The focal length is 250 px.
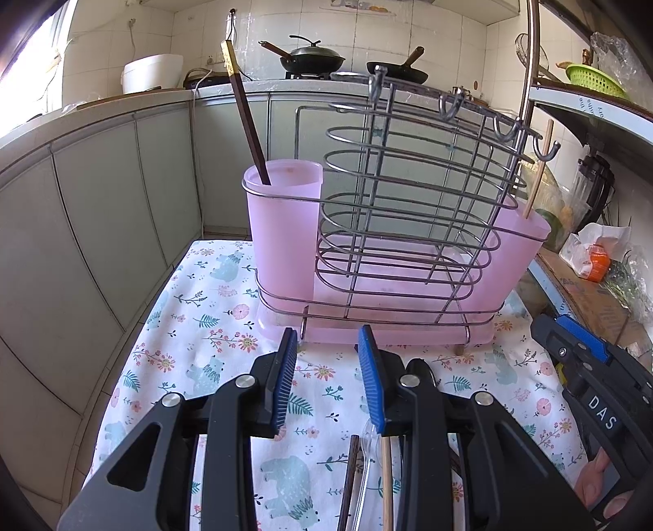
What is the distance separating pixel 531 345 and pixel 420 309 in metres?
0.183

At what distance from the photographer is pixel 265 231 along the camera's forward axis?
0.574ft

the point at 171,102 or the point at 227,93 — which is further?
the point at 227,93

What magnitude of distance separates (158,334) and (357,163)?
0.955m

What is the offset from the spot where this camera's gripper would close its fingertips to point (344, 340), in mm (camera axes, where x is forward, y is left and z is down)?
(98, -16, 31)

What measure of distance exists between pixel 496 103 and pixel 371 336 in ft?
5.164

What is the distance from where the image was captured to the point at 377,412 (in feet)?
0.226

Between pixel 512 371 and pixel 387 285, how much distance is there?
195 mm

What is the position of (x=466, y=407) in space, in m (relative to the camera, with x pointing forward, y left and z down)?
(0.064, -0.046, 0.045)

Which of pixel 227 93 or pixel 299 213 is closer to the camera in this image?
pixel 299 213

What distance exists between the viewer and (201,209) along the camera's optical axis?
1.135 meters

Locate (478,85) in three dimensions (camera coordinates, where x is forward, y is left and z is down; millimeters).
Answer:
(905, -835, -1011)

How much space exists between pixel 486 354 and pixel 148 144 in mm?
1053

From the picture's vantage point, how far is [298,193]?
0.154 metres

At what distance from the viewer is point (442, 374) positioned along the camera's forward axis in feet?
0.738

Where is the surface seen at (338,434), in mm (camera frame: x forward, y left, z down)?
(176, -10, 137)

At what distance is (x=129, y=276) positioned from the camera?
664 millimetres

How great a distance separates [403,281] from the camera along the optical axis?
0.282 meters

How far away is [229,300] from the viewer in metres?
0.280

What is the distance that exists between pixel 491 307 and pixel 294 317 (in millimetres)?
204

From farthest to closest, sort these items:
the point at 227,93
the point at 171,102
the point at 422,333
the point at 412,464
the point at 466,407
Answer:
the point at 227,93 > the point at 171,102 > the point at 422,333 > the point at 466,407 > the point at 412,464

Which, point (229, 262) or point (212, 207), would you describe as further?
point (212, 207)

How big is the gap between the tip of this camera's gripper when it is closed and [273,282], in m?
0.094

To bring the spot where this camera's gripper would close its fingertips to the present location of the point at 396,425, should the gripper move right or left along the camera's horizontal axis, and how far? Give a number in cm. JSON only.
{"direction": "right", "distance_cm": 2.1}

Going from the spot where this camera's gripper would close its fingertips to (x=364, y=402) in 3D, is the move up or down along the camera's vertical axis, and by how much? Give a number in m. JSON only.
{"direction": "down", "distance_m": 0.084}

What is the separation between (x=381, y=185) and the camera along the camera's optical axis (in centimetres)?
102.0

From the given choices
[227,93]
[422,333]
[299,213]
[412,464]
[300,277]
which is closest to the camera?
[412,464]
